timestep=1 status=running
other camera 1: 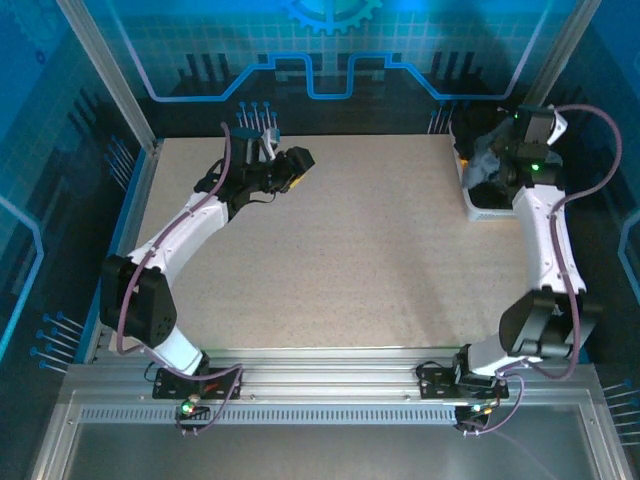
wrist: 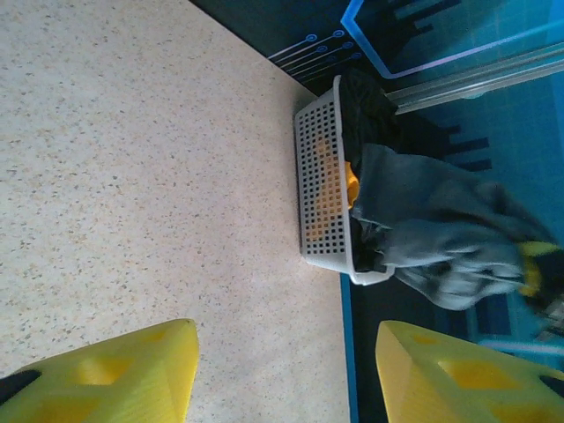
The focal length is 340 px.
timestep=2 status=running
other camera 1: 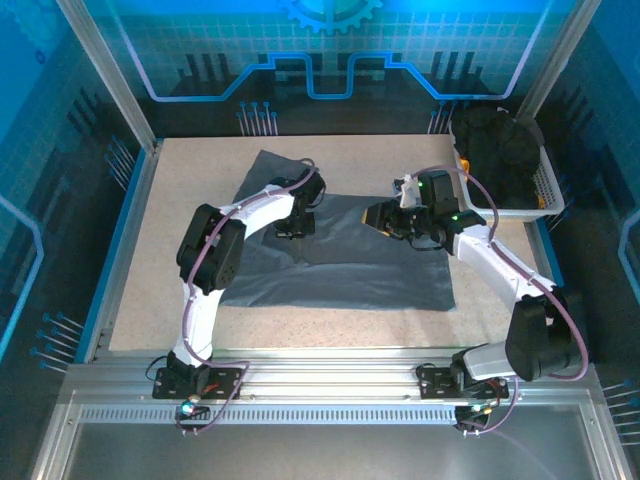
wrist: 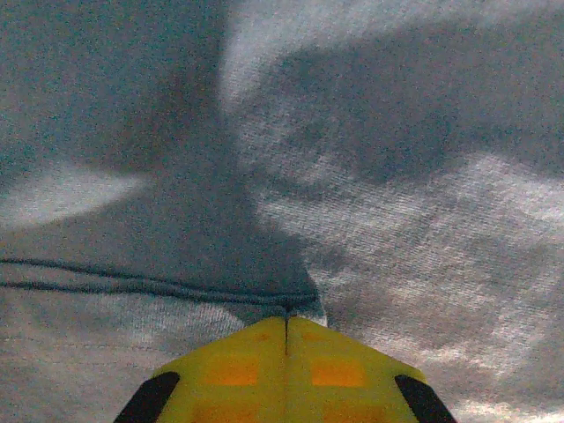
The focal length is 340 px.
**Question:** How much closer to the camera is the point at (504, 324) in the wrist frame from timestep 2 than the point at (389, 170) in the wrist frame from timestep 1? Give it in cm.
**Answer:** 46.6 cm

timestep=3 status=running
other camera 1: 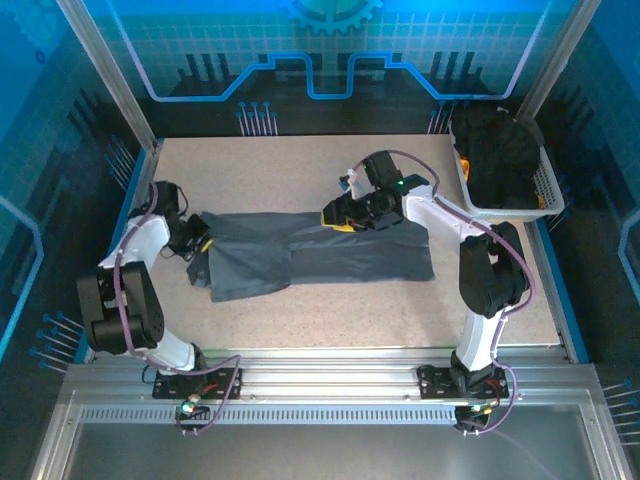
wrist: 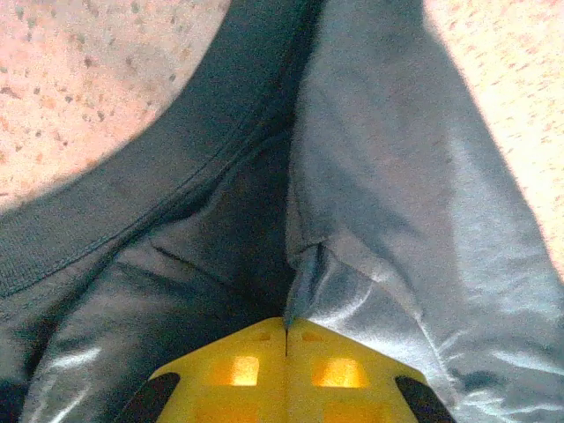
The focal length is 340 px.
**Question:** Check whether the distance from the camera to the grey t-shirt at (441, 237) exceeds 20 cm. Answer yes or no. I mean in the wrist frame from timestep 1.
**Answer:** yes

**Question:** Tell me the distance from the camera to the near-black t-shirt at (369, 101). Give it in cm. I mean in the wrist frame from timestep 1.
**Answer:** about 58.4 cm

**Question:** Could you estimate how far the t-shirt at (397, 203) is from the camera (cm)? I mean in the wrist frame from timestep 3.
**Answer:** about 17.8 cm

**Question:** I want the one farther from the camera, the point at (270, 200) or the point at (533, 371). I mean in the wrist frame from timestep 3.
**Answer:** the point at (533, 371)

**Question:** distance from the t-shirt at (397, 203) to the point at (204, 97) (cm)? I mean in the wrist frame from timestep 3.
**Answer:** about 10.9 cm

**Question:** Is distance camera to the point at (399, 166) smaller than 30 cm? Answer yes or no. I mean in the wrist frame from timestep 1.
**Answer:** no

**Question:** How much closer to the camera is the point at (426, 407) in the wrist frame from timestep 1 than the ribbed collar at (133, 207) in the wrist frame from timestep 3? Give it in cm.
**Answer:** 7.0 cm

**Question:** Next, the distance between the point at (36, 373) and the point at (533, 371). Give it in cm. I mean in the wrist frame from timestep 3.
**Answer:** about 35.0 cm

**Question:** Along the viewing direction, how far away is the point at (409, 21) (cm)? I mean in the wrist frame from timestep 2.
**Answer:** about 7.5 cm

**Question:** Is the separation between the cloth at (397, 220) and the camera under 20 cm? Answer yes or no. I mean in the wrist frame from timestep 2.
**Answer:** yes

